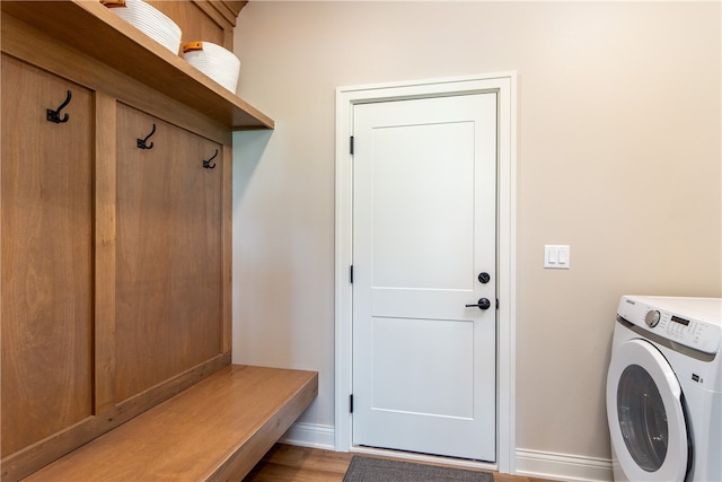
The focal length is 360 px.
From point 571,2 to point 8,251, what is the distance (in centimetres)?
254

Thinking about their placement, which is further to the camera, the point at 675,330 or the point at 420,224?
the point at 420,224

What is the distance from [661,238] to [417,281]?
1176mm

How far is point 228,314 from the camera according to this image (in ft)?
7.18

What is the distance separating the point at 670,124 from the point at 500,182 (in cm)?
81

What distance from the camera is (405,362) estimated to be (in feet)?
6.60

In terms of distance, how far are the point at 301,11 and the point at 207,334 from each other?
6.31 ft

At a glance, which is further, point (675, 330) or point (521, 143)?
point (521, 143)

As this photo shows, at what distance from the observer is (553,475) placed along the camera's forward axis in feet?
6.04

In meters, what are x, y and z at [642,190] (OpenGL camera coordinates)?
(1.36, 0.24, -1.75)

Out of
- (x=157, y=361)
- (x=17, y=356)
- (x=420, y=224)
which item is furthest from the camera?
(x=420, y=224)

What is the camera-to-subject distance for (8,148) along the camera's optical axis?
1.10 m

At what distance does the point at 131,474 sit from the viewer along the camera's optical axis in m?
1.17

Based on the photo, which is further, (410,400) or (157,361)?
(410,400)

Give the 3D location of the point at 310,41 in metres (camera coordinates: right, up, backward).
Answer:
(-0.29, 1.16, -2.11)

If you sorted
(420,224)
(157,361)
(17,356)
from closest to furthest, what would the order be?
(17,356) → (157,361) → (420,224)

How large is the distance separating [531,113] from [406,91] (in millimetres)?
652

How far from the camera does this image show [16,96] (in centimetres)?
112

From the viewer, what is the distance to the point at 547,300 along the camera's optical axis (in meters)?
1.85

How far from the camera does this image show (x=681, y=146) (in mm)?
1718

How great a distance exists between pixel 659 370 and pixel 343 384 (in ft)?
4.71

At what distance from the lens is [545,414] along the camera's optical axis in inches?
73.2

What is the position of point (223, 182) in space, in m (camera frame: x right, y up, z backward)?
(-0.81, 0.35, -2.14)
